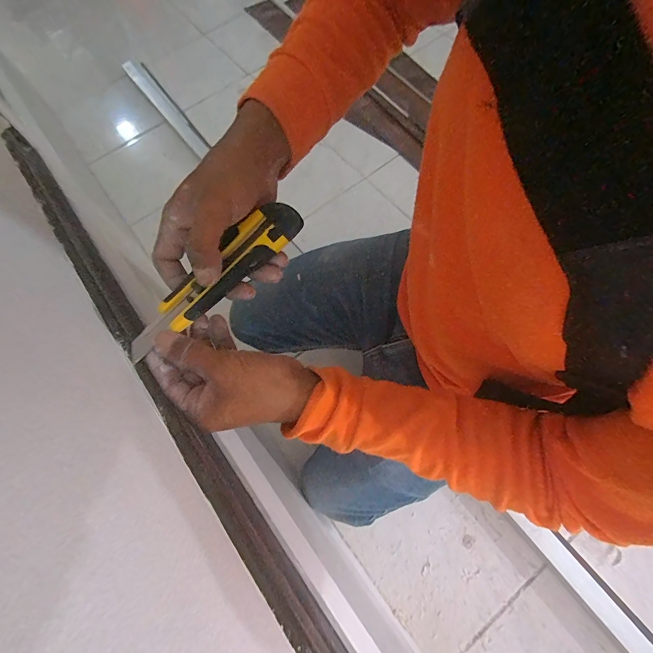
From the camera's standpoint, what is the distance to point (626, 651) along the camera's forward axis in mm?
585

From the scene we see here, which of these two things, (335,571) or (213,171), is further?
(335,571)

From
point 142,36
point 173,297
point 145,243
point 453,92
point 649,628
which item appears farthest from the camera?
point 142,36

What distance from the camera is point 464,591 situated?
2.029 ft

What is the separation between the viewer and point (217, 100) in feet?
3.65

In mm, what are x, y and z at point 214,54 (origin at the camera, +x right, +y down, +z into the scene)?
(-418, -1021, 1307)

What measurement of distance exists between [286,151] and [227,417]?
228mm

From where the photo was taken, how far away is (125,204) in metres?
1.00

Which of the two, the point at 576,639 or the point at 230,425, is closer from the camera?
the point at 230,425

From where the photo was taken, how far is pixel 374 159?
3.208 feet

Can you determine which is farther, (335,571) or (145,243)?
(145,243)

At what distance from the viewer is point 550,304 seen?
7.75 inches

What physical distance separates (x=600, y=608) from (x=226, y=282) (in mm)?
844

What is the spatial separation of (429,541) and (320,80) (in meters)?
0.74

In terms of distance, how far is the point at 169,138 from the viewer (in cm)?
111.0

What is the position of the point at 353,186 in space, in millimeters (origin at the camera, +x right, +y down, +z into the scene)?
(76, -389, 967)

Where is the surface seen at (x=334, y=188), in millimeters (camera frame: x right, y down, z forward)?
(23, -377, 955)

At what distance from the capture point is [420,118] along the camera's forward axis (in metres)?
1.05

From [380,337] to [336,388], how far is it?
24.6 cm

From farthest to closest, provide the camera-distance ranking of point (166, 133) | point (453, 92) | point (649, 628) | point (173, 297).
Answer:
1. point (166, 133)
2. point (649, 628)
3. point (173, 297)
4. point (453, 92)

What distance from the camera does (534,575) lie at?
24.05 inches

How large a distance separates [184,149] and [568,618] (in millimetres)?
1477

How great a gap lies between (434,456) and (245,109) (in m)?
0.31
